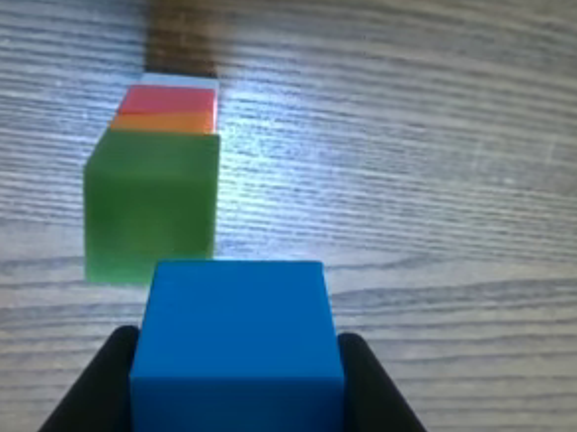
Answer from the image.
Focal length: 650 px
Query: If the arm drove the camera straight at either of the green cube located at x=151, y=172 or the blue cube located at x=240, y=363 at the same speed, which would leave more time to stop before impact?
Result: The green cube
Query: After turning the printed photo 360 degrees, which side of the blue cube located at x=240, y=363 is the green cube located at x=151, y=172 on, left or right?
Result: Left
Query: Would a camera move just long enough to touch the blue cube located at x=240, y=363 be too short to touch the orange block located at x=186, y=123?
Result: Yes
Query: If you covered the half of the photo that doesn't show the orange block located at x=186, y=123, which half would stay visible, left or right?
Result: Left
Query: With image rows numbered from the top starting at zero, is the row number of the orange block located at x=186, y=123 smaller than that of the blue cube located at x=240, y=363?
Result: Yes
Query: To drag a cursor across this photo from the blue cube located at x=240, y=363 to the green cube located at x=151, y=172, which way would you move the mouse, left or right?
Result: Left
